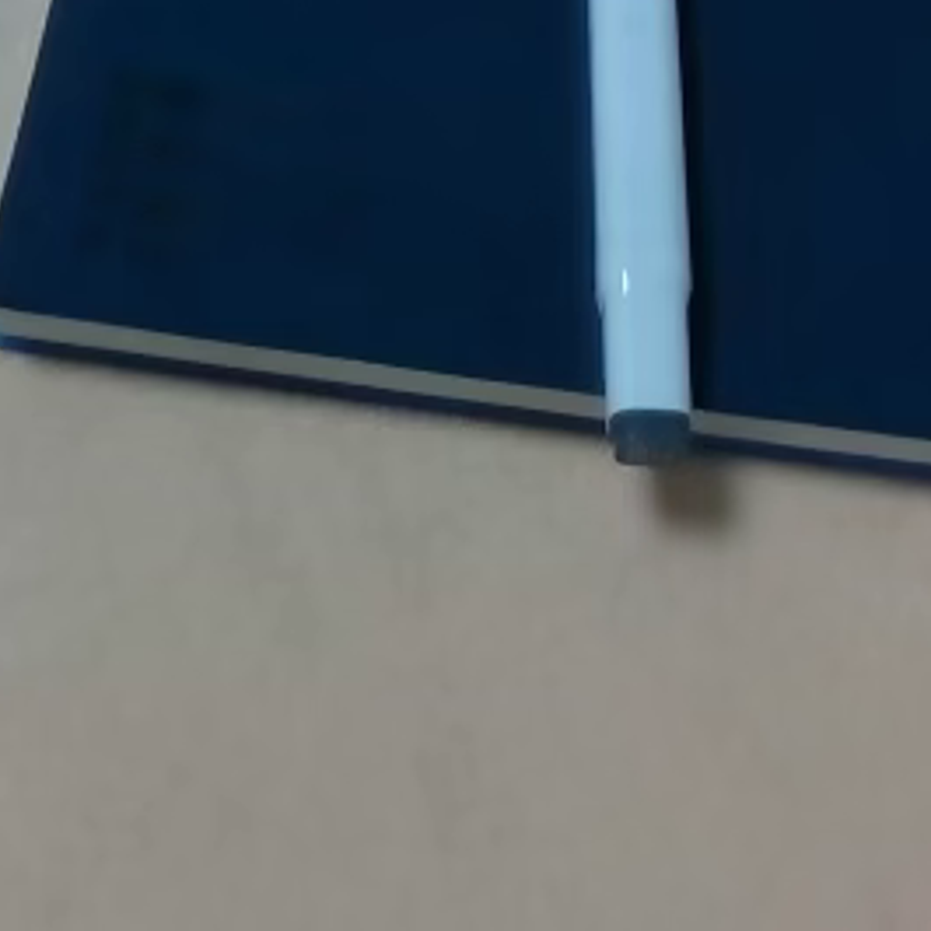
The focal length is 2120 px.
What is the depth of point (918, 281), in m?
0.369
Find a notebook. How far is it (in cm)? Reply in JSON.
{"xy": [320, 68], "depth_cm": 39.4}
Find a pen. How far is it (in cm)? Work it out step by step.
Location: (631, 103)
Opposite edges: (591, 112), (682, 108)
Apparent span = √((682 - 591)² + (112 - 108)²) = 91 px
Physical span ≈ 1.6 cm
Distance = focal length · physical span / apparent span = 2120 · 1.6 / 91 = 37.3 cm
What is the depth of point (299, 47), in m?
0.397
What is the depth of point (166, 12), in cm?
40.2
